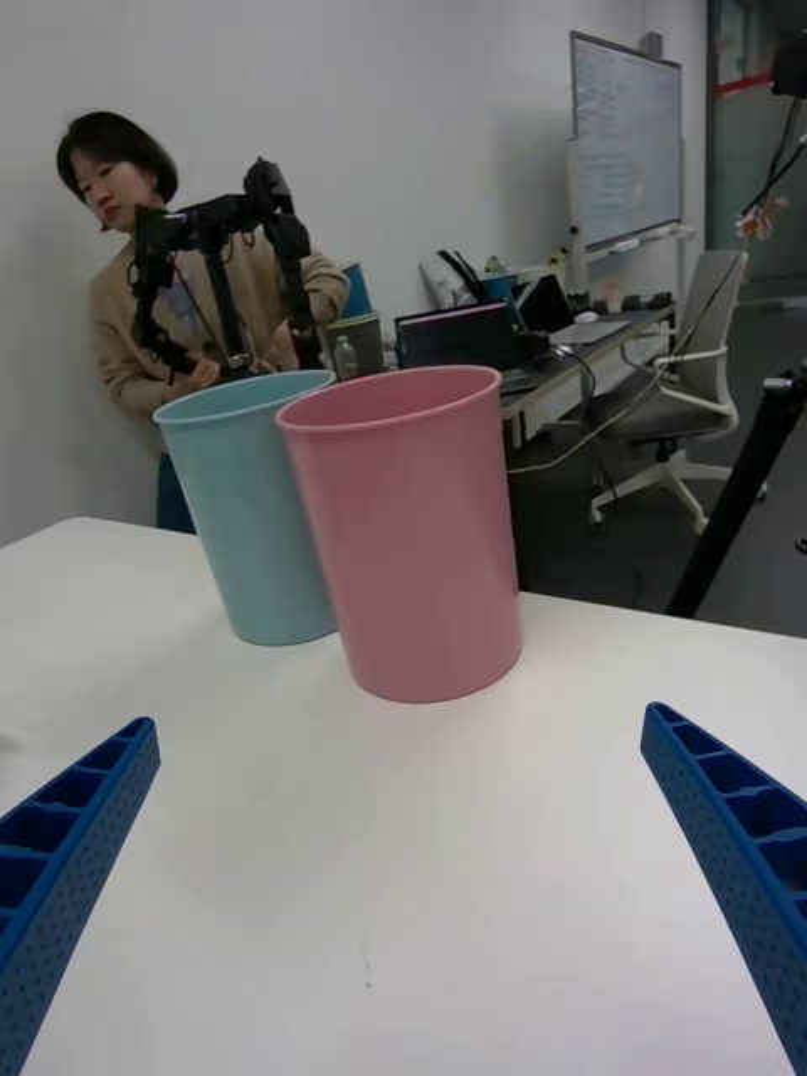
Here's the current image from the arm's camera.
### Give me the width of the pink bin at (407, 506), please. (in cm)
14 centimetres wide.

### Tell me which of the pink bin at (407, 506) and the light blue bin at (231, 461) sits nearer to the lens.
I'd say the pink bin.

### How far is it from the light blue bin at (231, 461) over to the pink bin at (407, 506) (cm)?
About 18 centimetres, straight-line.

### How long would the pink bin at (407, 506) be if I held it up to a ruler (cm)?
I'd put the pink bin at (407, 506) at 26 centimetres.

